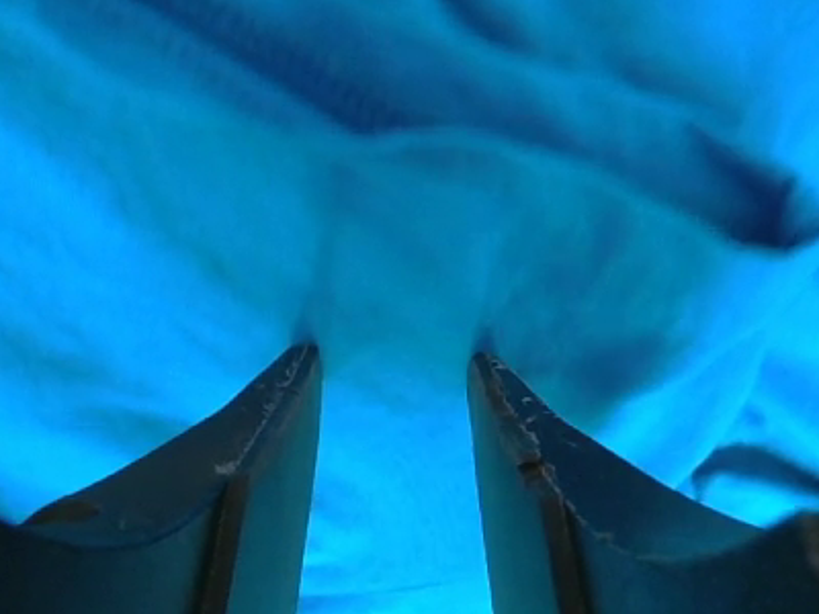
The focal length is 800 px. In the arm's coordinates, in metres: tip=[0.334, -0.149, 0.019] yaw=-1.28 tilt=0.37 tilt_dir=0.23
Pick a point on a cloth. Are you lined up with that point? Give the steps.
Cloth: at (627, 82)
Spot straight below the gripper: (394, 372)
Error right in the image: about 0.035 m
Error up in the image: about 0.055 m
Image right, in the arm's axes = (cos(yaw), sin(yaw)) = (cos(-1.28), sin(-1.28)) = (0.287, -0.958)
Image up, in the arm's axes = (-sin(yaw), cos(yaw)) = (0.958, 0.287)
Move = error right * image right + error up * image up = 0.035 * (0.287, -0.958) + 0.055 * (0.958, 0.287) = (0.063, -0.018) m
Target = tip + move = (0.334, -0.149) + (0.063, -0.018) = (0.397, -0.167) m
Distance to move = sqrt(0.063^2 + (-0.018)^2) = 0.066 m
Lined up (within 0.02 m)? 0.066 >= 0.02, so no
